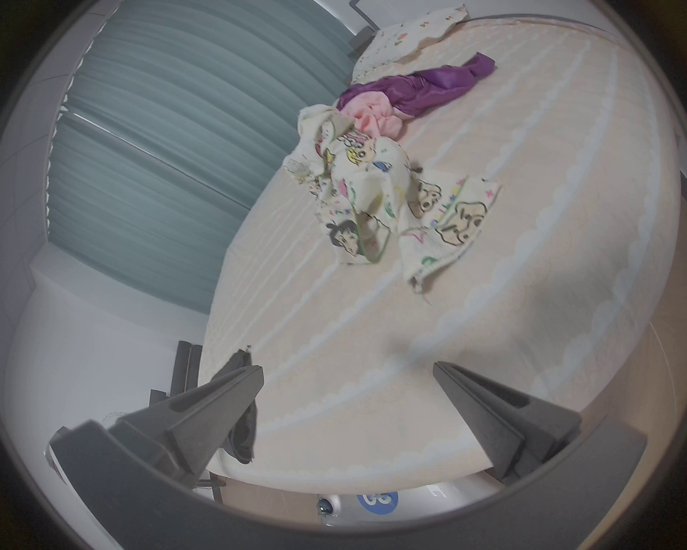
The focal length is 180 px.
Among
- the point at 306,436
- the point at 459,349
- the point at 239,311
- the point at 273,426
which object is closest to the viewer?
the point at 459,349

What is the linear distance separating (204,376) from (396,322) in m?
0.892

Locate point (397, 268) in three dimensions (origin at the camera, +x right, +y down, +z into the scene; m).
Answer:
(0.056, -0.007, 0.185)

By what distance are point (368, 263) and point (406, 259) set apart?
7.3 centimetres

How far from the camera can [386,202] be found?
0.166 metres

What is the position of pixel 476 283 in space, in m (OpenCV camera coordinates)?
(0.103, 0.006, 0.124)

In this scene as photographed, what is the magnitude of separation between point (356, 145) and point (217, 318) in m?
0.865

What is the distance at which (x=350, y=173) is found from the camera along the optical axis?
0.609ft

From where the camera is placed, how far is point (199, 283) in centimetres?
185.8

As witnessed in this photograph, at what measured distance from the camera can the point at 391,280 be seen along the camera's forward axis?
0.184 metres

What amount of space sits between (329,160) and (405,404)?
0.934 ft

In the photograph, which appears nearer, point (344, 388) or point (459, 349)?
point (459, 349)

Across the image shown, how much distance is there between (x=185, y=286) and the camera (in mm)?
1801

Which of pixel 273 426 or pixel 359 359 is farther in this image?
pixel 273 426

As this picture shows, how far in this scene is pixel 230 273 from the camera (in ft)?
2.758

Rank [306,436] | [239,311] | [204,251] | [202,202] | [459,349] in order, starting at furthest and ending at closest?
[204,251], [202,202], [239,311], [306,436], [459,349]

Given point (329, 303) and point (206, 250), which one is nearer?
point (329, 303)

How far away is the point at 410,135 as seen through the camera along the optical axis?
0.814ft

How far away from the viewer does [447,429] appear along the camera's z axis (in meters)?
0.097

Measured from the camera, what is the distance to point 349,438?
0.465 feet

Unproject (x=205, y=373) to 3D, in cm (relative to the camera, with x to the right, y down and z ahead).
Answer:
(-58.1, 41.3, 62.0)

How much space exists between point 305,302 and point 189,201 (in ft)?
5.826

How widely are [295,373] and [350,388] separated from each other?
10.0cm
